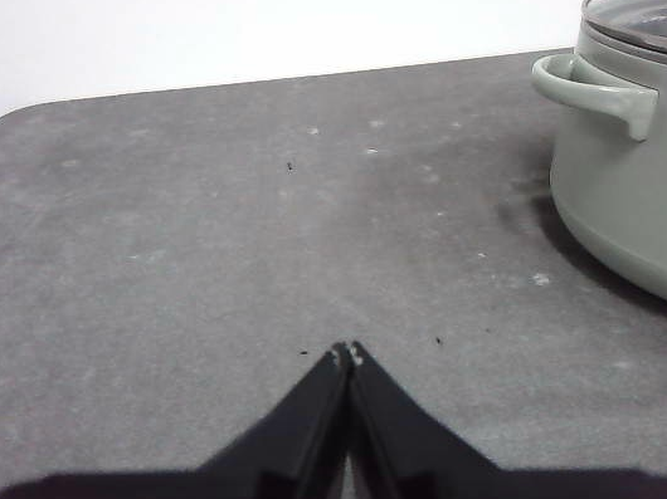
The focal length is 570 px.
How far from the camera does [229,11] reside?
718mm

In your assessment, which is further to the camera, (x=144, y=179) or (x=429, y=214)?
(x=144, y=179)

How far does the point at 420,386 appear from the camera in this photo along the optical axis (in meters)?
0.283

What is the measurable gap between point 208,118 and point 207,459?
46.4 cm

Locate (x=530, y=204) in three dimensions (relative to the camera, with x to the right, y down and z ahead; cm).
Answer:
(14.7, -3.4, 42.3)

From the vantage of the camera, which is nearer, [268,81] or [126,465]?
[126,465]

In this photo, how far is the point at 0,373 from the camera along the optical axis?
0.318 m

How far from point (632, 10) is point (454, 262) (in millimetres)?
193

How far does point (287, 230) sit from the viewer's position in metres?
0.421

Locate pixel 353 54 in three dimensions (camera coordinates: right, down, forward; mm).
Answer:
(26, -261, 762)

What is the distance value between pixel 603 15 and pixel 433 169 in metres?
0.184

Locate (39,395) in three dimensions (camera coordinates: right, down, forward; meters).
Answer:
(-0.152, 0.076, 0.302)

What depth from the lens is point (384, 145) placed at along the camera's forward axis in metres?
0.540

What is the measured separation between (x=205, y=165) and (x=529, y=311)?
0.335 metres

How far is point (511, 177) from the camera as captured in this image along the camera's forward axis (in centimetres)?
46.1

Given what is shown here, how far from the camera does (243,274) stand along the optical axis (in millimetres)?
378

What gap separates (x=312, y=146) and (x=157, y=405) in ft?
1.075

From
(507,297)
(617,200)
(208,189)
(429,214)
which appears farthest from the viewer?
(208,189)

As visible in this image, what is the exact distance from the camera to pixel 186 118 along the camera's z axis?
25.65 inches

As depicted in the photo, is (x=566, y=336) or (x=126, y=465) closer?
(x=126, y=465)

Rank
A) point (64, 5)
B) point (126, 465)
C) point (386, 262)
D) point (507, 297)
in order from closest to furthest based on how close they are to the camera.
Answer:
point (126, 465)
point (507, 297)
point (386, 262)
point (64, 5)

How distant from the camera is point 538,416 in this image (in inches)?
10.27

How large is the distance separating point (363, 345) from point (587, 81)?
18.3 centimetres
